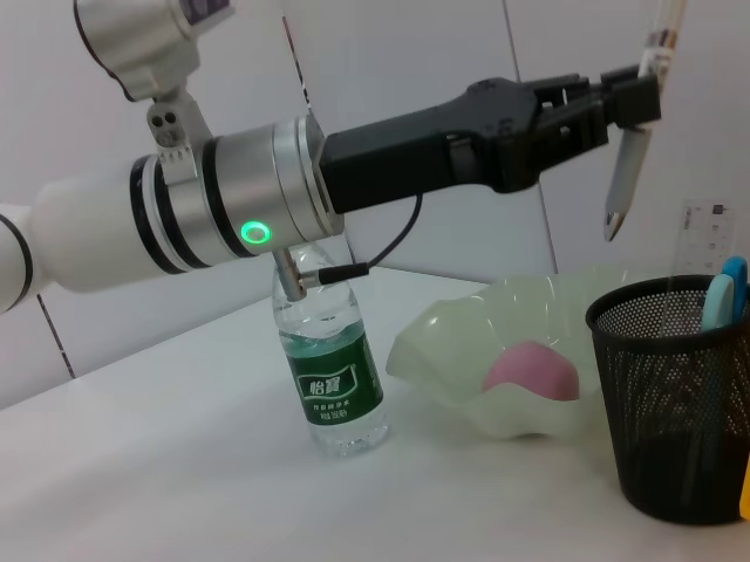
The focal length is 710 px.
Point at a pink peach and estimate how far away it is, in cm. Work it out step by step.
Pixel: (532, 368)
Opposite edges: (493, 364), (578, 376)
Apparent size = sqrt((578 - 493)^2 + (376 - 364)^2) = 86 px
Actual size: about 5.6 cm
Distance = focal length * actual size / apparent size = 710 * 5.6 / 86 = 46.2 cm
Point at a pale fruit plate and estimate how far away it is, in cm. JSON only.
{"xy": [456, 351], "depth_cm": 57.1}
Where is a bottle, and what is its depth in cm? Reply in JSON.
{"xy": [331, 381], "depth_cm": 48.5}
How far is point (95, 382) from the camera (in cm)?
80.8
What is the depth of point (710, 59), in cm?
48.0
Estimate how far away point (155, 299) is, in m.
0.901
